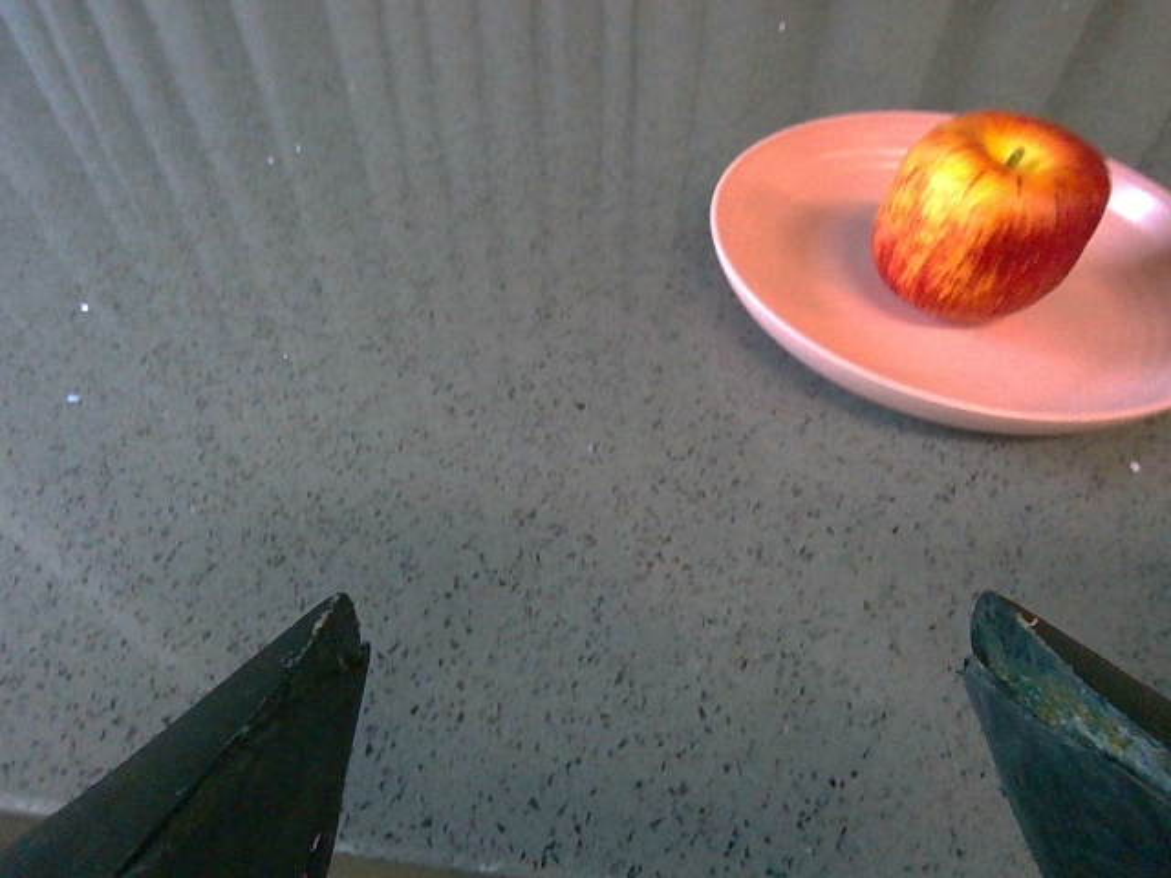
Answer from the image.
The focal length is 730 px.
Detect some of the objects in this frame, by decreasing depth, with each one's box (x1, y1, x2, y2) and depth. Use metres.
pink plate: [710, 112, 1171, 434]; 0.323 m
red yellow apple: [871, 112, 1111, 322]; 0.236 m

